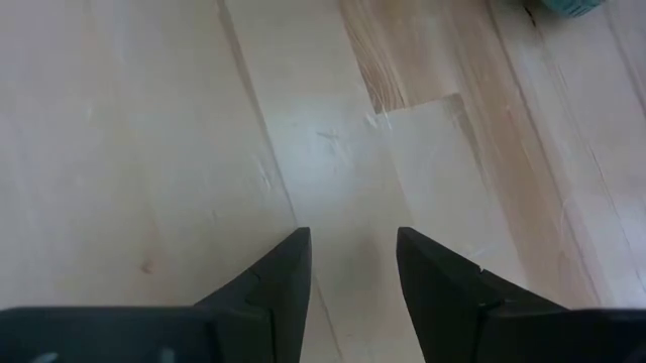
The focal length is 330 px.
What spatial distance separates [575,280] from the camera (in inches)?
5.80

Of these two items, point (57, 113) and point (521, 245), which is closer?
point (57, 113)

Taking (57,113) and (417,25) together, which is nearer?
(57,113)

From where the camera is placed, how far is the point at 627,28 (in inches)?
7.25

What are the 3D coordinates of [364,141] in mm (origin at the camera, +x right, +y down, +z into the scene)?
(16, -16, 129)

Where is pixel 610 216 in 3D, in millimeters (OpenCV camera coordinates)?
(140, 16, 159)

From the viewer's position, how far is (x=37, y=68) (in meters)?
0.102

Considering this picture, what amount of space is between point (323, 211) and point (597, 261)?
13.5 cm

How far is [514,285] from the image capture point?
67mm

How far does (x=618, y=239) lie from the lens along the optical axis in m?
0.158

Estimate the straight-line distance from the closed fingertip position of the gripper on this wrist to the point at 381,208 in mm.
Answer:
23

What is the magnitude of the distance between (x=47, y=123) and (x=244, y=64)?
65 mm

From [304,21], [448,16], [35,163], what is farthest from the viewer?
[448,16]

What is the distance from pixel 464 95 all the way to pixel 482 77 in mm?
15

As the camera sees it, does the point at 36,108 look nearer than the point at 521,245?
Yes

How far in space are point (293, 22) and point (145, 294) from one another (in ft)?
0.361

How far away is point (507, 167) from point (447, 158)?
1.23 inches

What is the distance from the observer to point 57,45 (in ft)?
0.342

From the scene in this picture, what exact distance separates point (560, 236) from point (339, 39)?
0.132 meters

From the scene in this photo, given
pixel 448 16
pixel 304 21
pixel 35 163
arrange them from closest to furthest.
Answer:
pixel 35 163 → pixel 304 21 → pixel 448 16

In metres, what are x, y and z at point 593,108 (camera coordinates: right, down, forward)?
(0.139, -0.039, 0.168)

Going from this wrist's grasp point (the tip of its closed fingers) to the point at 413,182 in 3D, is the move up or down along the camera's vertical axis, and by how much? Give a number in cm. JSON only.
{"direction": "up", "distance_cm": 1.9}

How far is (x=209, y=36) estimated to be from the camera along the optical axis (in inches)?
4.65

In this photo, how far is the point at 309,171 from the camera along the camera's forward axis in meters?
0.121

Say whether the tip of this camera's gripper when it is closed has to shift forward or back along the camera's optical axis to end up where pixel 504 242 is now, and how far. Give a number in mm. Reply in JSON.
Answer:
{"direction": "forward", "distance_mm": 31}

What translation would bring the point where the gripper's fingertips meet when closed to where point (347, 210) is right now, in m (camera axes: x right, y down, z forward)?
(-0.002, -0.009, 0.013)

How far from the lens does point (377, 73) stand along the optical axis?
0.443 ft
